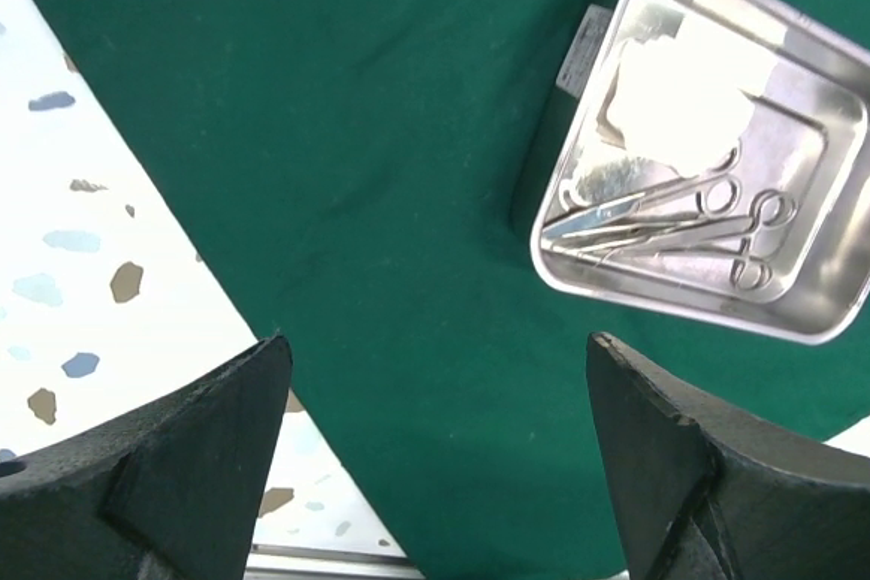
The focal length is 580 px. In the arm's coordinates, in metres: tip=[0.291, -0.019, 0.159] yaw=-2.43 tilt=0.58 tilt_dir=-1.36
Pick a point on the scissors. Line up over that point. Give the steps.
Scissors: at (583, 221)
Where the gripper would land: (359, 200)
Offset right in the picture ≈ 0.121 m
Offset up in the picture ≈ -0.021 m
Picture right, in the arm's axes = (cos(yaw), sin(yaw)) = (cos(-2.43), sin(-2.43)) = (-0.757, -0.653)
Picture up, in the arm's axes = (-sin(yaw), cos(yaw)) = (0.653, -0.757)
Move = offset right × picture right + offset up × picture up = 0.121 × (-0.757, -0.653) + (-0.021) × (0.653, -0.757) = (-0.105, -0.063) m
Target = tip + move = (0.291, -0.019) + (-0.105, -0.063) = (0.186, -0.082) m
Length of the move = √((-0.105)² + (-0.063)²) = 0.122 m
Lined up to begin with (within 0.02 m)? 0.122 ≥ 0.02, so no
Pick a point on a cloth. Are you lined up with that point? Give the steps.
Cloth: at (323, 62)
Where the gripper would land: (359, 200)
Offset right in the picture ≈ -0.012 m
Offset up in the picture ≈ 0.063 m
Picture right, in the arm's axes = (cos(yaw), sin(yaw)) = (cos(-2.43), sin(-2.43)) = (-0.757, -0.653)
Picture up, in the arm's axes = (-sin(yaw), cos(yaw)) = (0.653, -0.757)
Move = offset right × picture right + offset up × picture up = -0.012 × (-0.757, -0.653) + 0.063 × (0.653, -0.757) = (0.050, -0.040) m
Target = tip + move = (0.291, -0.019) + (0.050, -0.040) = (0.341, -0.059) m
Length of the move = √(0.050² + (-0.040)²) = 0.064 m
Lined up (within 0.02 m)? 0.064 ≥ 0.02, so no
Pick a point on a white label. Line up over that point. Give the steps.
White label: at (576, 68)
Where the gripper would land: (359, 200)
Offset right in the picture ≈ 0.100 m
Offset up in the picture ≈ 0.061 m
Picture right, in the arm's axes = (cos(yaw), sin(yaw)) = (cos(-2.43), sin(-2.43)) = (-0.757, -0.653)
Picture up, in the arm's axes = (-sin(yaw), cos(yaw)) = (0.653, -0.757)
Move = offset right × picture right + offset up × picture up = 0.100 × (-0.757, -0.653) + 0.061 × (0.653, -0.757) = (-0.036, -0.111) m
Target = tip + move = (0.291, -0.019) + (-0.036, -0.111) = (0.255, -0.130) m
Length of the move = √((-0.036)² + (-0.111)²) = 0.117 m
Lined up to begin with (within 0.02 m)? 0.117 ≥ 0.02, so no
